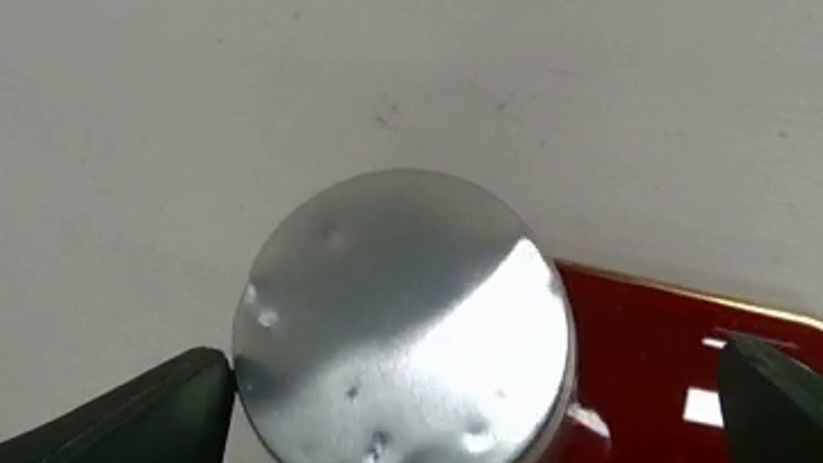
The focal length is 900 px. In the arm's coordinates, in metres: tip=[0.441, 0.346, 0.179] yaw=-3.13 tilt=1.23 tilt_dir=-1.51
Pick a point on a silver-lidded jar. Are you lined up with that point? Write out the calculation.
Silver-lidded jar: at (404, 329)
Spot straight below the gripper: (473, 363)
Gap right in the picture ≈ -0.011 m
Gap up in the picture ≈ 0.006 m
Picture right, in the arm's axes = (cos(yaw), sin(yaw)) = (cos(-3.13), sin(-3.13)) = (-1.000, -0.012)
Picture up, in the arm's axes = (-sin(yaw), cos(yaw)) = (0.012, -1.000)
Move = gap right * picture right + gap up * picture up = -0.011 * (-1.000, -0.012) + 0.006 * (0.012, -1.000) = (0.011, -0.006) m
Target = tip + move = (0.441, 0.346) + (0.011, -0.006) = (0.452, 0.340) m
Length of the move = sqrt(0.011^2 + (-0.006)^2) = 0.013 m
Lined up (within 0.02 m)? 0.013 < 0.02, so yes
